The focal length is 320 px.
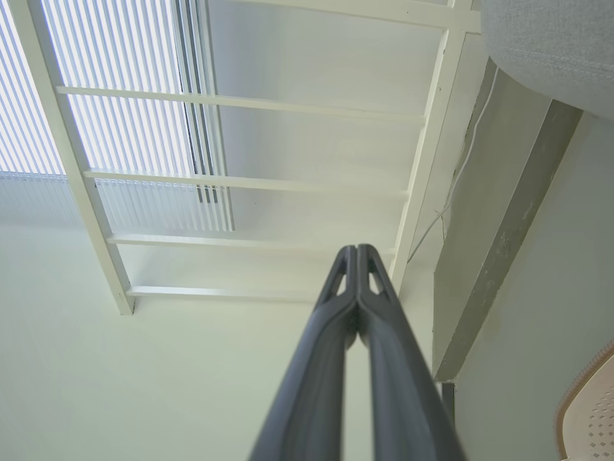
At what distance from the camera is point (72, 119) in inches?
29.36

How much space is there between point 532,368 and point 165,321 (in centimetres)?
102.6

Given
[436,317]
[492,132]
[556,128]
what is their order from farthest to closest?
[436,317] > [492,132] > [556,128]

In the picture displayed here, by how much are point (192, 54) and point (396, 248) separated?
69.4 centimetres

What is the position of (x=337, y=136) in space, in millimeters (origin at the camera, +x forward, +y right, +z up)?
(931, 92, 281)

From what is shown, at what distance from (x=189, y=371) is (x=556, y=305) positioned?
995mm

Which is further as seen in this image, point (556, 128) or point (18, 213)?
point (18, 213)

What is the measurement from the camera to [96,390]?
0.98 meters

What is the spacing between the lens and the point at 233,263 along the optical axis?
1071 mm

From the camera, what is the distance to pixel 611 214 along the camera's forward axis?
0.45 m

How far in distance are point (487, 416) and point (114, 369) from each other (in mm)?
1088

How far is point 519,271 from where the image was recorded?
0.68 metres

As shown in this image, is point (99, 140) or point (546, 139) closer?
point (546, 139)

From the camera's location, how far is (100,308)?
1063 mm

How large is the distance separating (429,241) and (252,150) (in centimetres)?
65.2

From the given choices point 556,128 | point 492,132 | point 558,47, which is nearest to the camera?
point 558,47

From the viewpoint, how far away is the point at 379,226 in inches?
42.72

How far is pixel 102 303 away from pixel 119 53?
75.5cm

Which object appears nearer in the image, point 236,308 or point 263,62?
point 263,62

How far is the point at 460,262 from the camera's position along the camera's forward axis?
83.9 centimetres

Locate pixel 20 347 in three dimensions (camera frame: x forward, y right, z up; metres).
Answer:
(1.025, -0.877, -0.361)

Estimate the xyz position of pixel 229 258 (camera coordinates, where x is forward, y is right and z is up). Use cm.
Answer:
(107.5, -25.2, -9.3)

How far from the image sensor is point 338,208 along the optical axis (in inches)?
41.81
